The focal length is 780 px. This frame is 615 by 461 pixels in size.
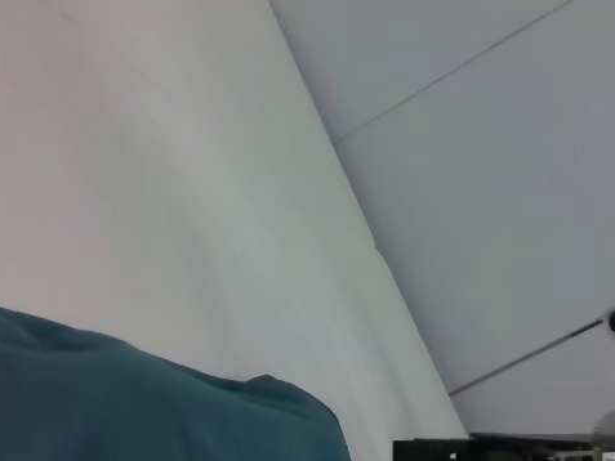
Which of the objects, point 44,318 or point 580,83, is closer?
point 44,318

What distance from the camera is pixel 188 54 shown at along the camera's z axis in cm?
69.5

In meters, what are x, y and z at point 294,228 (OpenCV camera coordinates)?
(-0.012, -0.002, 0.710)

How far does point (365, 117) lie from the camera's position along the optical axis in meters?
1.084

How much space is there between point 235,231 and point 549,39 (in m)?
0.619

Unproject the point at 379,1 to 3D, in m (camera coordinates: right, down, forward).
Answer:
(0.102, -0.324, 1.118)

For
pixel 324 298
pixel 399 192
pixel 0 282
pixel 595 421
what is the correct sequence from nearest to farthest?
pixel 0 282 < pixel 324 298 < pixel 595 421 < pixel 399 192

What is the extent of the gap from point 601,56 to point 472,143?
0.617ft

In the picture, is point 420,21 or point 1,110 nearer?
point 1,110

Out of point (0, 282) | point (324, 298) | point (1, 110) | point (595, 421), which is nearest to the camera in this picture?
point (0, 282)

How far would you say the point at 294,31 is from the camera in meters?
1.162

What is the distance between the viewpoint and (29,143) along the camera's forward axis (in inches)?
15.08

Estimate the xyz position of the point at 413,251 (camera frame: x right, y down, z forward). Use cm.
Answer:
(13.6, 2.8, 100.8)

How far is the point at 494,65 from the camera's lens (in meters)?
1.029

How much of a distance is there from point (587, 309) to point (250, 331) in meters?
0.540

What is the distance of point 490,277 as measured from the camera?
0.957m

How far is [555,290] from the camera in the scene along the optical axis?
0.920 meters

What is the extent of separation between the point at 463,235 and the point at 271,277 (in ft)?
1.507

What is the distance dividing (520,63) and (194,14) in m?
0.451

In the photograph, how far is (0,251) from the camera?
0.321m

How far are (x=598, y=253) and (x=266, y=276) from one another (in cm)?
49.9

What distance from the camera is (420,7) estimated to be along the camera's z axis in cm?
109.0

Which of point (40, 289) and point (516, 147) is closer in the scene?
point (40, 289)
